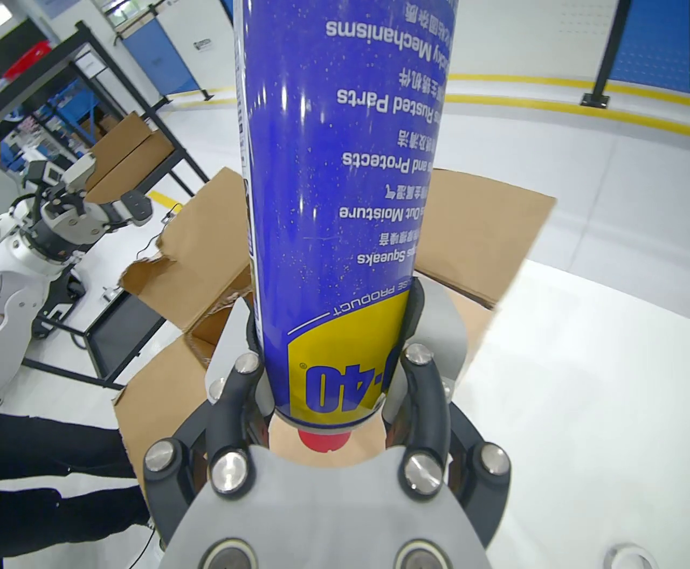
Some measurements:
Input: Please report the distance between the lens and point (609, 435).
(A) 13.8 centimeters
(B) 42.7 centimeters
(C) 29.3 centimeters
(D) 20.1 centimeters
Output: C
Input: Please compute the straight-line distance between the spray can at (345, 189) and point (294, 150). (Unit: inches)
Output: 0.6 inches
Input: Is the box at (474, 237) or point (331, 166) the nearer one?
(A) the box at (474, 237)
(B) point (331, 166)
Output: B
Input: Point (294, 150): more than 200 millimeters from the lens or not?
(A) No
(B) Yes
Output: A
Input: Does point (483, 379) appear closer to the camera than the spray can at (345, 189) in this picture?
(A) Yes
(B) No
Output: B
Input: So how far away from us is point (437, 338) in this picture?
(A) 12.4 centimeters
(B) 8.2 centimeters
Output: B
